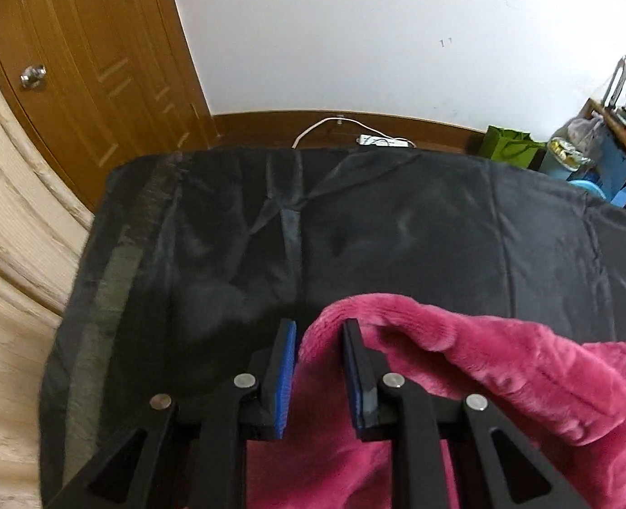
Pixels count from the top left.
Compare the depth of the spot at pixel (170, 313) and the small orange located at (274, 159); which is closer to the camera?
small orange not found
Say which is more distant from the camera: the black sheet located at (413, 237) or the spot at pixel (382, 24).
the spot at pixel (382, 24)
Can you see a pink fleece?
yes
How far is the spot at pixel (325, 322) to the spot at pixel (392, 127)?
144.6cm
